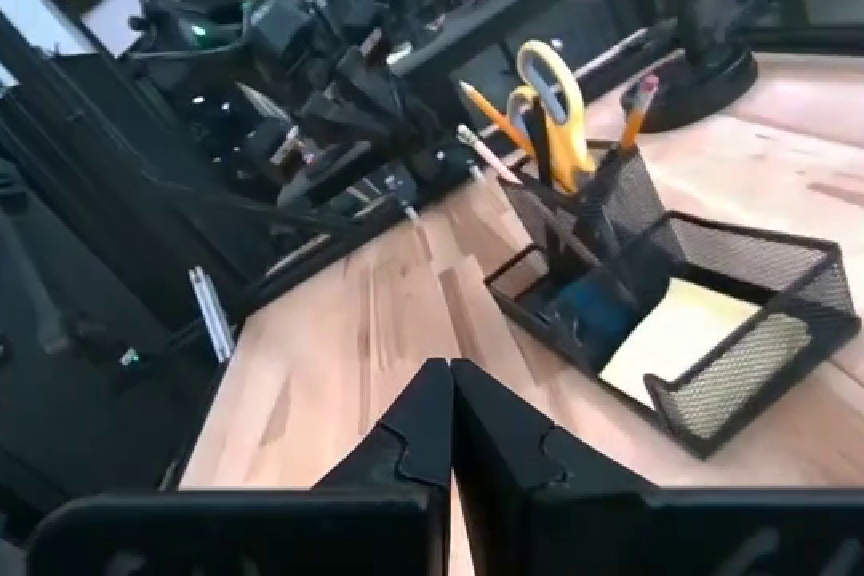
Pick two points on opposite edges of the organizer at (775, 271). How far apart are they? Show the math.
Physical size ~ 17.0 cm
Opposite edges: (545, 187), (803, 376)
Apparent size = sqrt((803 - 545)**2 + (376 - 187)**2) = 320 px
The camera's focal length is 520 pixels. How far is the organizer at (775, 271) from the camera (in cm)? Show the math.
Distance = focal length * physical size / apparent size = 520 * 17.0 / 320 = 27.6 cm
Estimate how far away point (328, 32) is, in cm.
45.7
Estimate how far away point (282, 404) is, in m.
0.522
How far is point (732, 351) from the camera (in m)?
0.225
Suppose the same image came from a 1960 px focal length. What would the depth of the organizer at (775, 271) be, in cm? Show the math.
Distance = focal length * physical size / apparent size = 1960 * 17.0 / 320 = 104.1 cm
